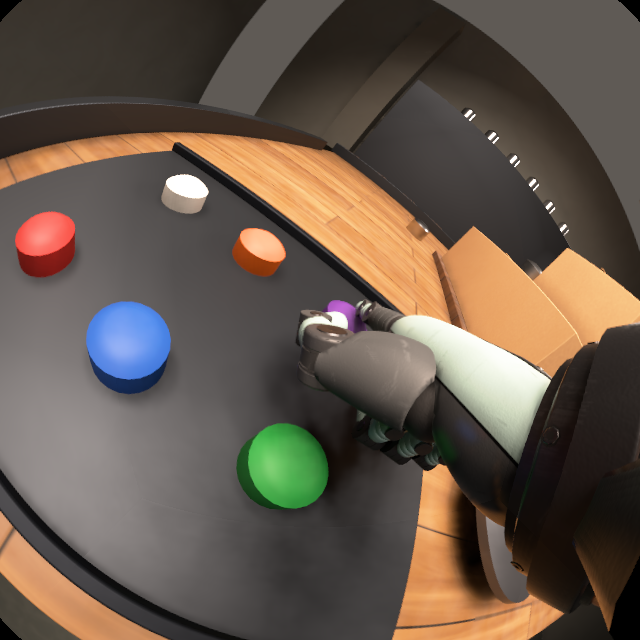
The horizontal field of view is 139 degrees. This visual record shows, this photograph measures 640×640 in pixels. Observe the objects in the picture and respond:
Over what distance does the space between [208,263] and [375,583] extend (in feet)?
0.749

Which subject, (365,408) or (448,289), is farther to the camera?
(448,289)

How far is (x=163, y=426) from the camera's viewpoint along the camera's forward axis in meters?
0.094

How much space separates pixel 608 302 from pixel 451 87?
83.35 inches

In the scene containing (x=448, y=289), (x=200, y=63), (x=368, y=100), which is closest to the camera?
(x=448, y=289)

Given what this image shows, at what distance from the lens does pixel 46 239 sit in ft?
0.256

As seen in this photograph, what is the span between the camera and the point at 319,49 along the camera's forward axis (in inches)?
53.55

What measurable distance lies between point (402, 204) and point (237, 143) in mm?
1307

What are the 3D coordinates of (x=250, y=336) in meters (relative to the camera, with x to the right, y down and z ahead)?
(-0.042, 0.010, 0.156)

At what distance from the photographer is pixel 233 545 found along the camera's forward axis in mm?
77

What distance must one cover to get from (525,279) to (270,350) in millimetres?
529

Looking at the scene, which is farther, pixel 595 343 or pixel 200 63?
pixel 200 63

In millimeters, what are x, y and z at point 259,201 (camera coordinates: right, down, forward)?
(-64, -126, 256)

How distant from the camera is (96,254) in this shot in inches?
4.59

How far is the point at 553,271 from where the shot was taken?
40.4 centimetres

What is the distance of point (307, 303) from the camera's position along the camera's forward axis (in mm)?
211

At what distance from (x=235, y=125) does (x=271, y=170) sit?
0.203m

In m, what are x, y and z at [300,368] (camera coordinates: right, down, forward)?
(-0.007, 0.019, 0.100)

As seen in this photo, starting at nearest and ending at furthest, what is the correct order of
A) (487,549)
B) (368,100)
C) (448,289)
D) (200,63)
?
1. (487,549)
2. (448,289)
3. (368,100)
4. (200,63)

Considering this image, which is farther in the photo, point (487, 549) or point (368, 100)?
point (368, 100)

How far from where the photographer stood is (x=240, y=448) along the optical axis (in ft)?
0.359

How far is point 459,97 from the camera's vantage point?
1309 mm

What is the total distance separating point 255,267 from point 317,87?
2331 mm
